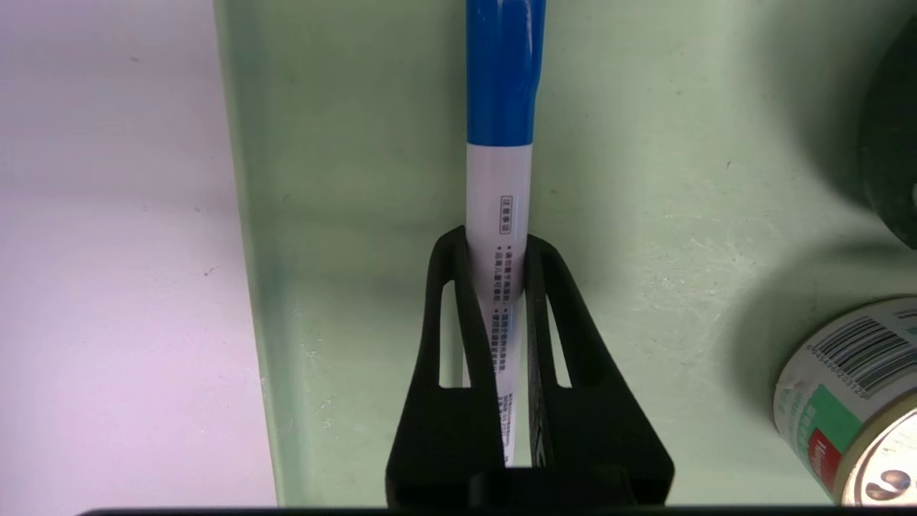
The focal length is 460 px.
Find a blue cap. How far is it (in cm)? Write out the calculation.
Location: (504, 22)
Edges: (467, 73), (539, 73)
Span in the image = 539 - 467 = 72 px
True span: about 1.9 cm
Depth = focal length * true span / span in the image = 460 * 1.9 / 72 = 12.1 cm
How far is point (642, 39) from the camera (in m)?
0.111
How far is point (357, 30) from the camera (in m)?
0.115
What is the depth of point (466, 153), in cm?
13.2
